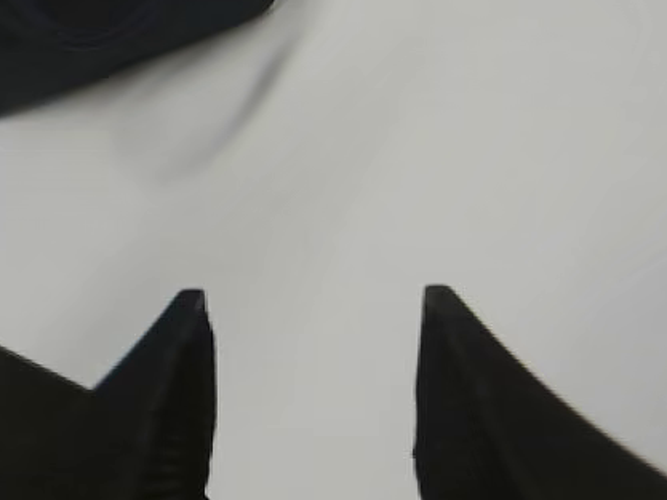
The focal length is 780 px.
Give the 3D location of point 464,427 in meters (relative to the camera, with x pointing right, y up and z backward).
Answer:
(0.015, -0.020, -0.090)

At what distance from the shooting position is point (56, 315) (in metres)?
0.479

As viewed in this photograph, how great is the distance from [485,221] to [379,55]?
0.148 metres

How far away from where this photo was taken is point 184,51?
21.99 inches

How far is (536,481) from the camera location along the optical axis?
7.3 centimetres

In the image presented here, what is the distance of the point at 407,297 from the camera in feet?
1.619

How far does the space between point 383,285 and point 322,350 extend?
0.186ft

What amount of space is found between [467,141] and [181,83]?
0.675 feet

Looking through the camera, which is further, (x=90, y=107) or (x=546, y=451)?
(x=90, y=107)

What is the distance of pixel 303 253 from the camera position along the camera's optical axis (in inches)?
19.75

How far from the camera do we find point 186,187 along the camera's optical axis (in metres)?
0.517

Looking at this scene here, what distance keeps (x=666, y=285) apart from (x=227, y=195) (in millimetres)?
284

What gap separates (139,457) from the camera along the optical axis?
0.076 m

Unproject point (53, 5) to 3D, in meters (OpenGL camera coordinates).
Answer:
(-0.163, 0.143, -0.446)

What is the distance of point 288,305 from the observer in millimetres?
488

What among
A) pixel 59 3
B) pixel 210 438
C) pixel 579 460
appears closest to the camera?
pixel 579 460

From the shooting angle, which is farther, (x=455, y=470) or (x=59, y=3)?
(x=59, y=3)

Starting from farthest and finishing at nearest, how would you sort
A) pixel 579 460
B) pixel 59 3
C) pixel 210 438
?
1. pixel 59 3
2. pixel 210 438
3. pixel 579 460

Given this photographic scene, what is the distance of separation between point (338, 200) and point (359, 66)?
0.110 m

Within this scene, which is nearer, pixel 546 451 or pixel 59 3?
pixel 546 451

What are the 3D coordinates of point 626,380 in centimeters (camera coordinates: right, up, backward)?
(17.3, -7.7, -48.1)

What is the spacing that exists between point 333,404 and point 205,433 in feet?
1.184

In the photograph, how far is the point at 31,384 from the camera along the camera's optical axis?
1202 mm
